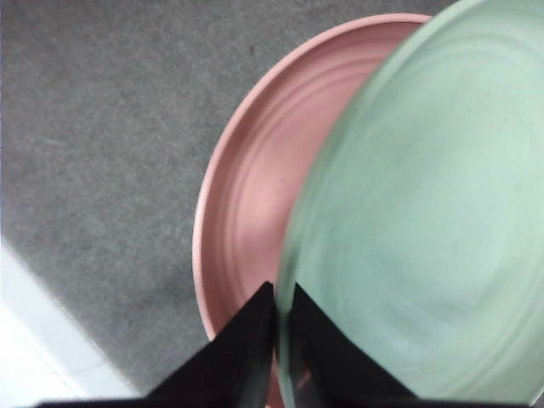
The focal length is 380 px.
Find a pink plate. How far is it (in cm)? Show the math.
Location: (273, 136)
Endpoints: (197, 296), (357, 20)
Apparent size = √((357 − 197)² + (296 − 20)²) = 319 px
Real size ≈ 14.9 cm
Distance from the camera = focal length × real size / apparent size = 380 × 14.9 / 319 = 17.7 cm
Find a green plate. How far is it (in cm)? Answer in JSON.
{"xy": [414, 241], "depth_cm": 14.5}
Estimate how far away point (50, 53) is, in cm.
16.7
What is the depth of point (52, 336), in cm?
17.8
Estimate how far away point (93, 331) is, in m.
0.182
